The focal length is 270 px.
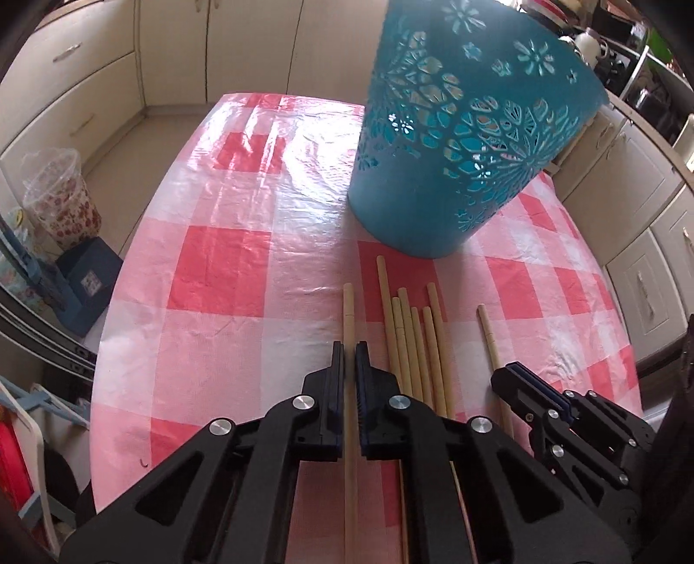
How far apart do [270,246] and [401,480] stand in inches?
5.82

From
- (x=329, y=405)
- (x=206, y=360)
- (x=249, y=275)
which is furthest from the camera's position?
(x=249, y=275)

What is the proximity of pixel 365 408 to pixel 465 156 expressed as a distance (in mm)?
111

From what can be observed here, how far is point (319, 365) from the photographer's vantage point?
128 mm

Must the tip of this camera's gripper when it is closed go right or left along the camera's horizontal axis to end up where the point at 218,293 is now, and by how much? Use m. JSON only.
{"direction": "left", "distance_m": 0.068}

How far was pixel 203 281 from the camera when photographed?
13.2 cm

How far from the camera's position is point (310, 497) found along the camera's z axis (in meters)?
0.092

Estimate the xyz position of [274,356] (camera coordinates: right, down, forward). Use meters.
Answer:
(-0.034, 0.036, 0.124)

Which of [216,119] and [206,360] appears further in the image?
[216,119]

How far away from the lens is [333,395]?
83 millimetres

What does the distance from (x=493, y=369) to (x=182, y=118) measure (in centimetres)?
140.3

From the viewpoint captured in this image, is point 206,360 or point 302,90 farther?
point 302,90

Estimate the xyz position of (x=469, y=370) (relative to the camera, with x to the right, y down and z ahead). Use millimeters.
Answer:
(76, 54, 145)

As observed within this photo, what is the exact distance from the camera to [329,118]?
24.9 centimetres

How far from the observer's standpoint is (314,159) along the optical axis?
20.7 cm

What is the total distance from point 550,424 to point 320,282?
14.7 centimetres

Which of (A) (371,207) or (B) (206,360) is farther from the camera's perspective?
(A) (371,207)

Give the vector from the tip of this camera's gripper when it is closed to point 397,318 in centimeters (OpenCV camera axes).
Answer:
(3.0, -1.4, 1.9)

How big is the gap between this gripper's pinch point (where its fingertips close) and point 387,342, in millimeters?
26

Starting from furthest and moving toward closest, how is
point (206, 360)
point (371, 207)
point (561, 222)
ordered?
point (561, 222)
point (371, 207)
point (206, 360)

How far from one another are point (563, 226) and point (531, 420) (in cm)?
31.3

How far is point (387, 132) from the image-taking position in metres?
0.120

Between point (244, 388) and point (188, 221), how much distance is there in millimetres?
108

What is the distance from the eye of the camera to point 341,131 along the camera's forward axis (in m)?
0.240

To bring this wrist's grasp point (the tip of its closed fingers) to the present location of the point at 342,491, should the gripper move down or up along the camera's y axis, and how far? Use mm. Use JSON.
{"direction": "down", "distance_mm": 63}

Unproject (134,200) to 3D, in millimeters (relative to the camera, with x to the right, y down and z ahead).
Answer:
(-692, -269, 646)

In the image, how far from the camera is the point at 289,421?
0.067m
